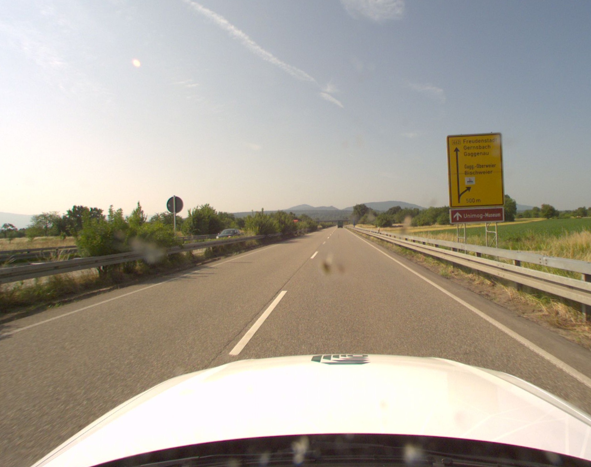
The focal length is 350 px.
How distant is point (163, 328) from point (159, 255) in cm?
882

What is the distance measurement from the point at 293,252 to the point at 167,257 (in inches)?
268

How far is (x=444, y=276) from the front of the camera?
9940mm

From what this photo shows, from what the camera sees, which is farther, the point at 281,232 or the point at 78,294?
the point at 281,232

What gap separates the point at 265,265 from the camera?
13779mm

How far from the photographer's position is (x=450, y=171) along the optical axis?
14564mm

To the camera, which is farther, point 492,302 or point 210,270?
point 210,270

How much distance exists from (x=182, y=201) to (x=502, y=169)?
46.3 ft

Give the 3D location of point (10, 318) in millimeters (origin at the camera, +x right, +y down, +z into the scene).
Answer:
(-5195, 1530, 7142)

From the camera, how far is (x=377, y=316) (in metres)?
5.74

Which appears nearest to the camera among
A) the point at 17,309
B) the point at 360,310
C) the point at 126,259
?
the point at 360,310

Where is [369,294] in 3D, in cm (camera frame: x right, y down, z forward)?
(169, 132, 759)

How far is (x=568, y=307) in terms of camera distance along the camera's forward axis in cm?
503

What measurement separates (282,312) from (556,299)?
184 inches

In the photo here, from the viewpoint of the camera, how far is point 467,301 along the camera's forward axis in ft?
21.2

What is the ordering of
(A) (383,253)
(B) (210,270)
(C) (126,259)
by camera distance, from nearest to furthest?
(C) (126,259), (B) (210,270), (A) (383,253)

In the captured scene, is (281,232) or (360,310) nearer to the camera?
(360,310)

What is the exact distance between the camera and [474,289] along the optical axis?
7924 mm

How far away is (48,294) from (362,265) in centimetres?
933

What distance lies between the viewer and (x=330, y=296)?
24.5 ft

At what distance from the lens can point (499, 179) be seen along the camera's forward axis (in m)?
14.1

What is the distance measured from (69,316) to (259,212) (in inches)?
1016

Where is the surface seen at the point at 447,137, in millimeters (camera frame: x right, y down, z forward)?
(6637, -4093, 14251)
